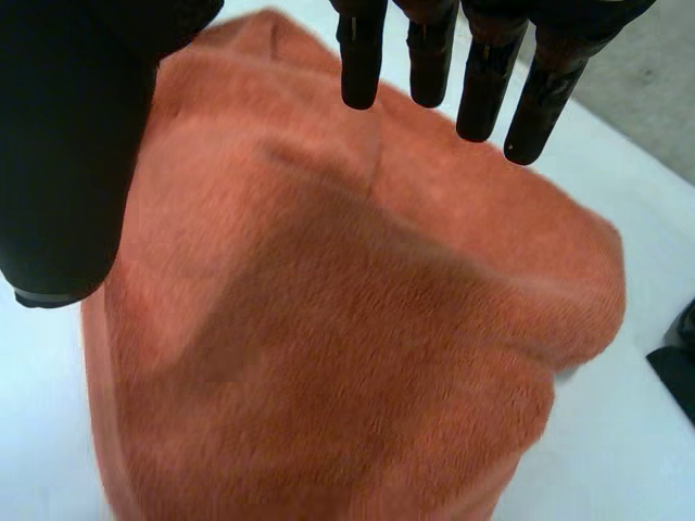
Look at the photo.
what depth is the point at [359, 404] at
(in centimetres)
19 cm
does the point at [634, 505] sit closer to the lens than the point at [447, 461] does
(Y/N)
N
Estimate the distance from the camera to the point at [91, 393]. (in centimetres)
17 cm
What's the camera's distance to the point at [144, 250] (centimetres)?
21 cm
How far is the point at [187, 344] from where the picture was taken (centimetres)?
19 cm
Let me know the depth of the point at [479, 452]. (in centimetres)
19 cm
